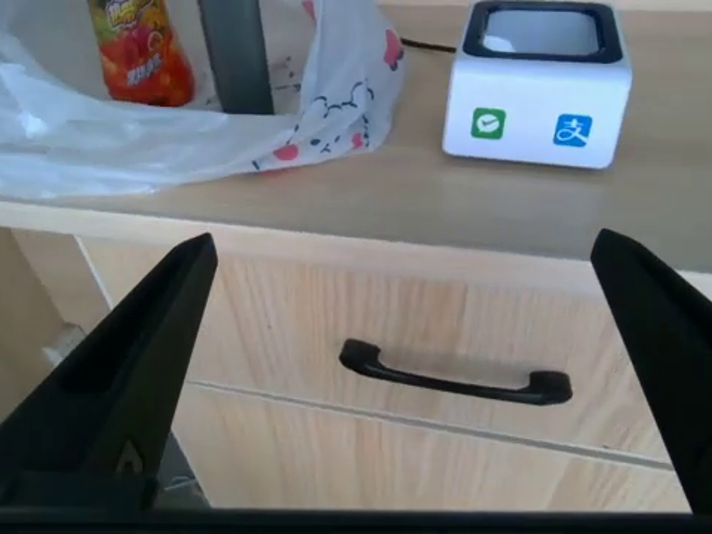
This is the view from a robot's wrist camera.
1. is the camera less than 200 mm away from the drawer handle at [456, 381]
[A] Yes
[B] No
[B] No
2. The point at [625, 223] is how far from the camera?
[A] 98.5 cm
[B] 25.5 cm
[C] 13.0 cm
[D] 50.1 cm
[B] 25.5 cm
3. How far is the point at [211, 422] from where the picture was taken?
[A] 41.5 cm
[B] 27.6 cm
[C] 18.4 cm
[A] 41.5 cm
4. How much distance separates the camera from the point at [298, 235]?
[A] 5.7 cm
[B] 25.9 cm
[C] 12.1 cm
[B] 25.9 cm
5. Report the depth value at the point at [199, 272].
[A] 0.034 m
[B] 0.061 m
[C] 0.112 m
[C] 0.112 m
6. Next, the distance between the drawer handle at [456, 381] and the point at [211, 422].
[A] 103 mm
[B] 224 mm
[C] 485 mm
[B] 224 mm
